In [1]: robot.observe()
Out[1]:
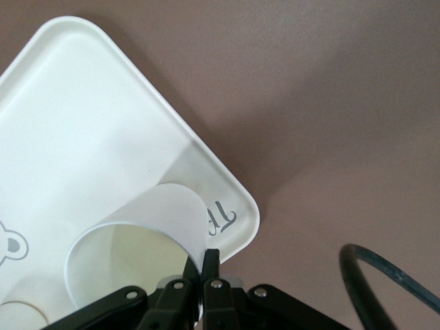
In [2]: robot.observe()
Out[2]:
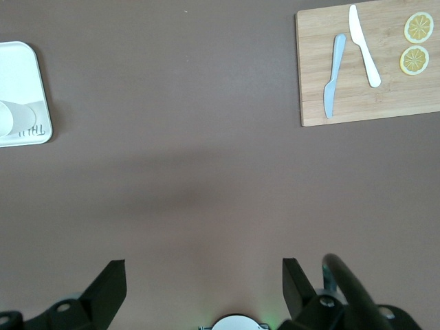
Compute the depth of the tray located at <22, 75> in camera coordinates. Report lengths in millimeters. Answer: 582 mm
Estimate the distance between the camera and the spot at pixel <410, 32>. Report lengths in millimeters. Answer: 561 mm
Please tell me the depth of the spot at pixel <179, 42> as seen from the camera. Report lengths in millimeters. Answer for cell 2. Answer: 572 mm
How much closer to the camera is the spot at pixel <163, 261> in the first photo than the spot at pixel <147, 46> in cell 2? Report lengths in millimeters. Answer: 364 mm
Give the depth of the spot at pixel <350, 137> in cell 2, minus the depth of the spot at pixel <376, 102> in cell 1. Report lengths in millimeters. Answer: 410 mm
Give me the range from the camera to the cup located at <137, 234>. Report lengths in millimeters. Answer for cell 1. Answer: 208 mm
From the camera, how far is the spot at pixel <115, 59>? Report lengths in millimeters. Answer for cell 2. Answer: 581 mm
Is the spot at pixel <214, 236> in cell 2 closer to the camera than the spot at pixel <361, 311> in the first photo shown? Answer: no
